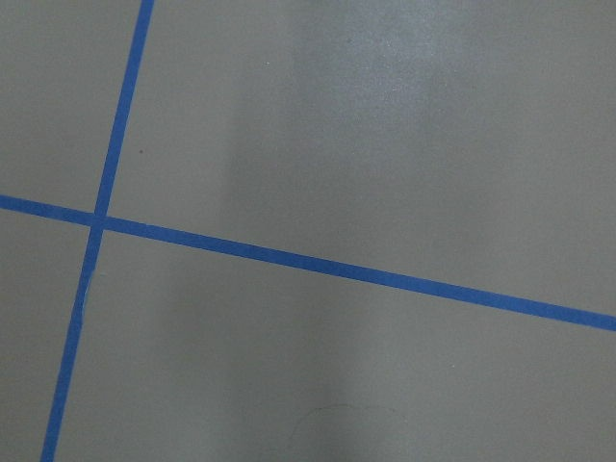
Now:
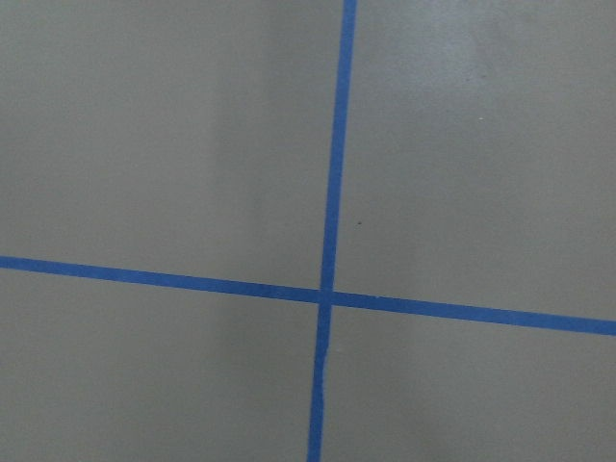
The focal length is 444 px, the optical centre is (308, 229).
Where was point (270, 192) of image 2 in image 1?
[59, 110]
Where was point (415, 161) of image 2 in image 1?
[203, 97]
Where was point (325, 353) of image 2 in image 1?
[90, 276]
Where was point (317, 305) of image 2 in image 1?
[88, 228]
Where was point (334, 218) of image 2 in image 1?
[117, 143]
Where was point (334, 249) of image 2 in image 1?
[113, 175]
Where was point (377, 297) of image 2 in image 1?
[148, 226]
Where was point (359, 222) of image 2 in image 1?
[141, 151]
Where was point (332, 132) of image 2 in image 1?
[128, 59]
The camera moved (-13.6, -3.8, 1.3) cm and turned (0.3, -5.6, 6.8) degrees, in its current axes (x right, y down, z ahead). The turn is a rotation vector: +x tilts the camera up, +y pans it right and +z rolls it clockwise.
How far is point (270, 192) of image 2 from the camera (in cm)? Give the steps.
Same point in image 1: (59, 110)
Lens distortion: small
Corrected for the turn = (59, 110) rotated by (-0.3, 5.6, -6.8) degrees = (102, 145)
Parallax in x = 102 − 270 = -168 px
Pixels from centre = 102 − 308 = -206 px
Depth = (focal length × move right − pixels from centre × move ahead) / parallax = (444 × (-13.6) − (-206) × 1.3) / (-168) = (-6038.4 − (-267.8)) / (-168) = -5770.6 / (-168) = 34.3 cm
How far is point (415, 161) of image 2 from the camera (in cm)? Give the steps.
Same point in image 1: (203, 97)
Lens distortion: small
Corrected for the turn = (203, 97) rotated by (-0.3, 5.6, -6.8) degrees = (234, 113)
Parallax in x = 234 − 415 = -181 px
Pixels from centre = 234 − 308 = -74 px
Depth = (focal length × move right − pixels from centre × move ahead) / parallax = (444 × (-13.6) − (-74) × 1.3) / (-181) = (-6038.4 − (-96.2)) / (-181) = -5942.2 / (-181) = 32.8 cm
